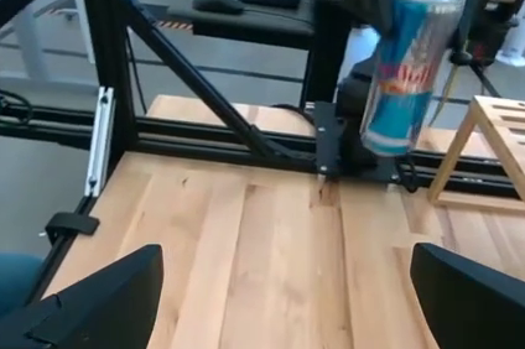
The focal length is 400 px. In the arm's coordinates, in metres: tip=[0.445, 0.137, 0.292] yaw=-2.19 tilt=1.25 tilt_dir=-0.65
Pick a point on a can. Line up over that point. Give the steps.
Can: pixel (426, 1)
Spot straight below the gripper: below the image
Error right in the image ≈ 0.115 m
Error up in the image ≈ 0.239 m
Image right, in the arm's axes = (cos(yaw), sin(yaw)) = (cos(-2.19), sin(-2.19)) = (-0.580, -0.814)
Image up, in the arm's axes = (-sin(yaw), cos(yaw)) = (0.814, -0.580)
Move = error right × image right + error up × image up = 0.115 × (-0.580, -0.814) + 0.239 × (0.814, -0.580) = (0.128, -0.232) m
Target = tip + move = (0.445, 0.137) + (0.128, -0.232) = (0.573, -0.095) m
Distance to move = √(0.128² + (-0.232)²) = 0.265 m
Lined up before the move (within 0.02 m)? 0.265 ≥ 0.02, so no
